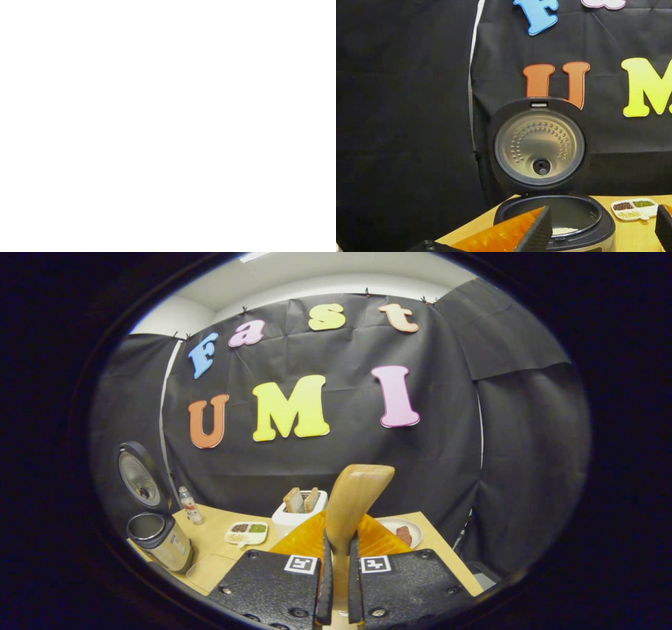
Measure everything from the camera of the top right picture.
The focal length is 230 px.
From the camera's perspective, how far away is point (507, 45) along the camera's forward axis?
1.17 meters

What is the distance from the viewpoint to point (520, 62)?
113.2 cm

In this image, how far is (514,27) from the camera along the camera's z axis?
3.817ft

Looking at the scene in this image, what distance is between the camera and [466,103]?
43.57 inches

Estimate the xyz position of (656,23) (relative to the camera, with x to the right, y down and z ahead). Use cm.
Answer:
(67.7, -57.7, 79.1)

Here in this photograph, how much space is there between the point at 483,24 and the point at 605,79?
2.627ft

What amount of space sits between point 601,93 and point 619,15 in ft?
1.58

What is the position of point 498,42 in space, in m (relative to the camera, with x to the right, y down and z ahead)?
(-0.060, -0.505, 1.182)

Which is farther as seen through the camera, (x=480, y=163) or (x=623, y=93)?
(x=480, y=163)

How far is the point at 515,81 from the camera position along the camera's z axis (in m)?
1.14

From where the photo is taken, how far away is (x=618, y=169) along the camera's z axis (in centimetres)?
88.5

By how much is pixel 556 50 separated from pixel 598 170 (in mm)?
691

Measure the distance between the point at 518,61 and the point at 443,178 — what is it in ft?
2.42

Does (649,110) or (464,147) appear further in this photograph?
(464,147)

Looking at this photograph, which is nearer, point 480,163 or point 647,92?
point 647,92

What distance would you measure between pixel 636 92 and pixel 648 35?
1.111 feet

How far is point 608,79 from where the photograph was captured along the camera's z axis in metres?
0.92

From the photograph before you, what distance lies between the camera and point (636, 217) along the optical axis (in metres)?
0.50

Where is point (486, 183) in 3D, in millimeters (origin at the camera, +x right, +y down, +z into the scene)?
(-113, 334, 1171)

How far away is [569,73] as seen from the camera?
1.00 metres

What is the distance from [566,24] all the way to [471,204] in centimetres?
112.5
